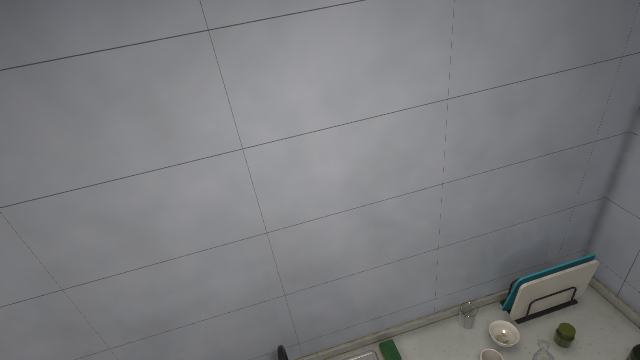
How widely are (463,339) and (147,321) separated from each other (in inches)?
48.55

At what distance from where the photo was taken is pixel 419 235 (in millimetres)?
1320

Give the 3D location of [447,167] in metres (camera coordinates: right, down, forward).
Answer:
(0.415, -0.041, 1.187)

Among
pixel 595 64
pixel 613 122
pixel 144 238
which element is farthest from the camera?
pixel 613 122

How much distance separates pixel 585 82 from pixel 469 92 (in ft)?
1.38

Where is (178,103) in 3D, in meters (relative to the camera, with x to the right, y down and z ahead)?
(-0.335, -0.181, 0.864)

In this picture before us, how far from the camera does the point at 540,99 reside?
44.95 inches

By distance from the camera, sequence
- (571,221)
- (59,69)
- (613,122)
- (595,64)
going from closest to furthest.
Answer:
(59,69) → (595,64) → (613,122) → (571,221)

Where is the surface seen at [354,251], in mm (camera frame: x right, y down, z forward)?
(121, 250, 1276)

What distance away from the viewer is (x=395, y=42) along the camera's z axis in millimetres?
925

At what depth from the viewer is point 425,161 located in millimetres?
1150

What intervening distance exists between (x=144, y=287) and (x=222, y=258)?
24.9cm

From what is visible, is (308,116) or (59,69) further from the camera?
(308,116)

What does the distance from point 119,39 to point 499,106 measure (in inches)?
40.65

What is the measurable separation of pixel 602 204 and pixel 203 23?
5.429 ft

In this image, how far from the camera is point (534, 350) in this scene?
1.46 metres

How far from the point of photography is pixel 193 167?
958mm

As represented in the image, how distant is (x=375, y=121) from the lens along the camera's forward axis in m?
1.03

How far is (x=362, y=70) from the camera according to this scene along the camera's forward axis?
3.087 feet

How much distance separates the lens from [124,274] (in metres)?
1.07

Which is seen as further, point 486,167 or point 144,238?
point 486,167

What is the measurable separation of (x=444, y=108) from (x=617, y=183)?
901 mm

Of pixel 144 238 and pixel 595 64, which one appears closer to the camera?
pixel 144 238
